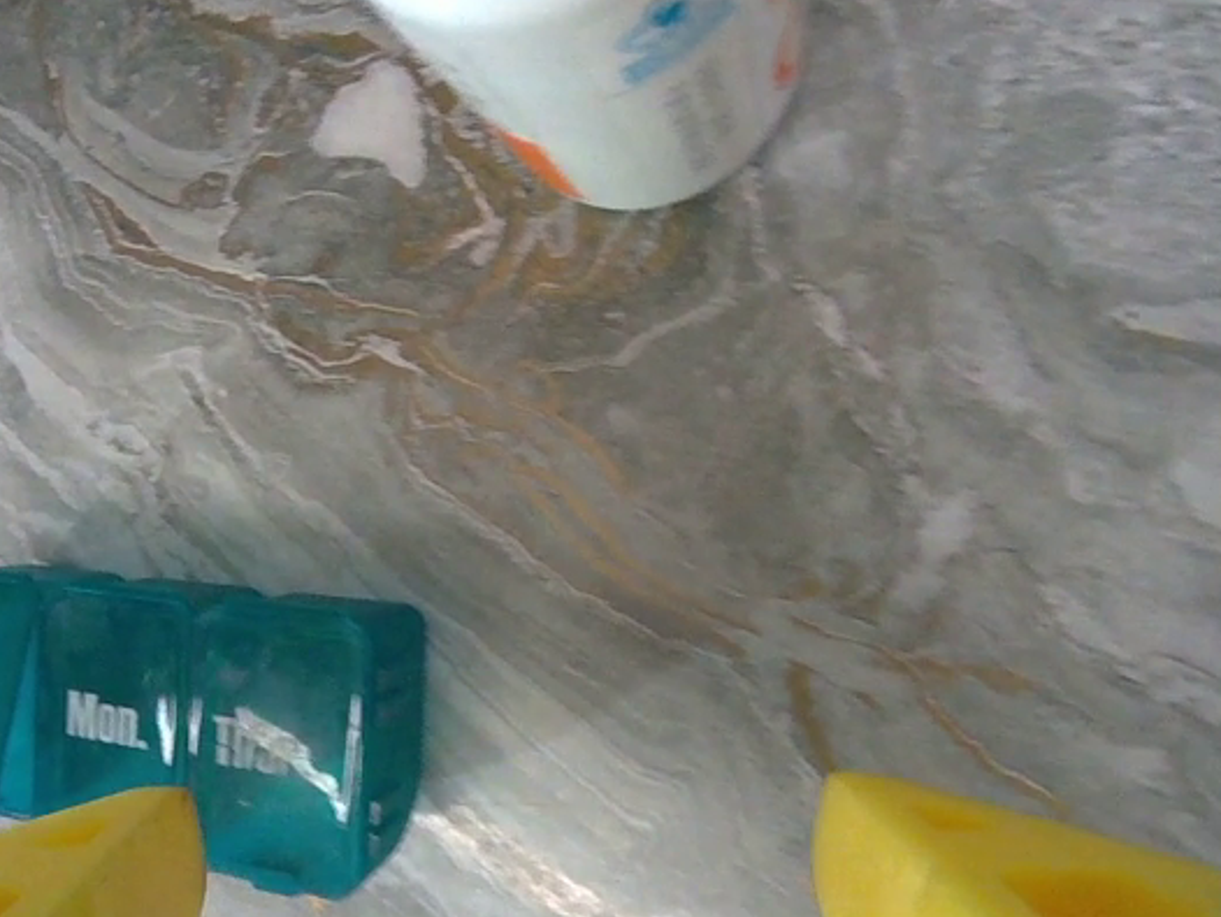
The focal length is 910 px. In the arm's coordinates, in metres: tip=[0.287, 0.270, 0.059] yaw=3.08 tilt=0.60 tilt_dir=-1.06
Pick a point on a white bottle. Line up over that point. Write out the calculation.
White bottle: at (625, 49)
Spot straight below the gripper: (607, 734)
Error right in the picture ≈ 0.016 m
Error up in the picture ≈ 0.074 m
Picture right, in the arm's axes = (cos(yaw), sin(yaw)) = (cos(3.08), sin(3.08)) = (-0.998, 0.062)
Picture up, in the arm's axes = (-sin(yaw), cos(yaw)) = (-0.062, -0.998)
Move = error right × picture right + error up × picture up = 0.016 × (-0.998, 0.062) + 0.074 × (-0.062, -0.998) = (-0.021, -0.073) m
Target = tip + move = (0.287, 0.270) + (-0.021, -0.073) = (0.266, 0.197) m
Distance to move = √((-0.021)² + (-0.073)²) = 0.076 m
Lined up before the move (within 0.02 m)? 0.076 ≥ 0.02, so no
